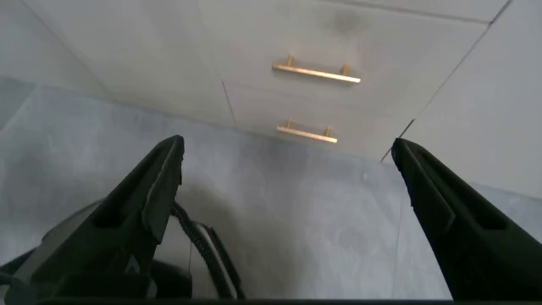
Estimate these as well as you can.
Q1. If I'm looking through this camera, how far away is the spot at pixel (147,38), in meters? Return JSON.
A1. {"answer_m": 0.529}

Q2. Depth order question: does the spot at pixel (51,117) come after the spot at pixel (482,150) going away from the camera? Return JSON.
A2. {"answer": true}

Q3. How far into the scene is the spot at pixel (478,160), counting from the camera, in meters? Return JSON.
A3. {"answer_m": 0.577}

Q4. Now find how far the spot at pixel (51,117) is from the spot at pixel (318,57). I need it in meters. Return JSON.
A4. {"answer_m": 1.020}

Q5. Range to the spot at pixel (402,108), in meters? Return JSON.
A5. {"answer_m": 0.491}

